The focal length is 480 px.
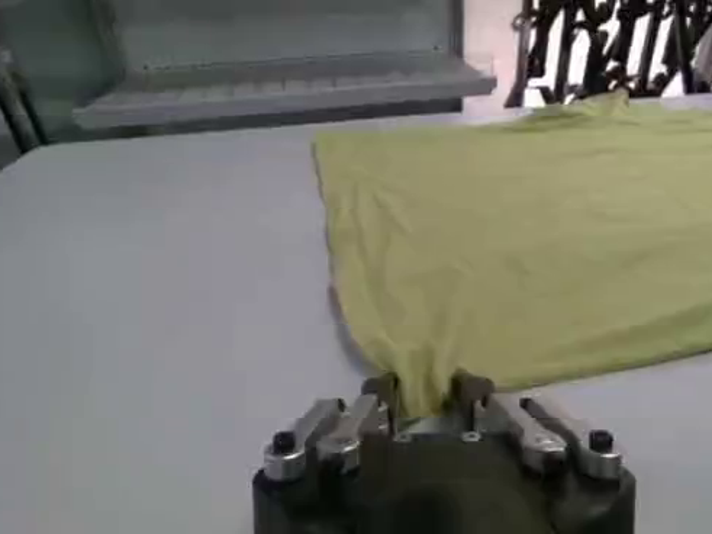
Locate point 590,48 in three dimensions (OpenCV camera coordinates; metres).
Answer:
(0.555, -0.516, 1.085)

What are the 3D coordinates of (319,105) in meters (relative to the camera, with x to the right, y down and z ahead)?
(-0.076, -0.349, 1.048)

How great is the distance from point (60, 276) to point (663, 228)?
1.393 feet

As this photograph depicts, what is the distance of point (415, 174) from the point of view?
1.463 feet

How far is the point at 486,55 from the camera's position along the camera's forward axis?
139.0 centimetres

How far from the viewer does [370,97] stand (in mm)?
1048

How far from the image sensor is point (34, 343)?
0.917 ft

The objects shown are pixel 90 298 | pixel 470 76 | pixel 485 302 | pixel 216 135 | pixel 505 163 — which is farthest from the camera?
pixel 470 76

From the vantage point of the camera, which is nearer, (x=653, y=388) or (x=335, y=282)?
(x=653, y=388)

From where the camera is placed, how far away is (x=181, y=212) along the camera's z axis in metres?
0.415

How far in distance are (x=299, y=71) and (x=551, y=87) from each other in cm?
69.0

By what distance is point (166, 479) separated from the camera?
0.643ft

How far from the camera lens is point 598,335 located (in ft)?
0.789

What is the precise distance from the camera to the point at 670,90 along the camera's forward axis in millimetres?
1417

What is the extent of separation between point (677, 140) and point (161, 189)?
0.531 m

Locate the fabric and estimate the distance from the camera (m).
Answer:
[586,218], 0.351 m

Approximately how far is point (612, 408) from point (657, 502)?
4.5 cm

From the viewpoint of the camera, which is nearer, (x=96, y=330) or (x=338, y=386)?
(x=338, y=386)
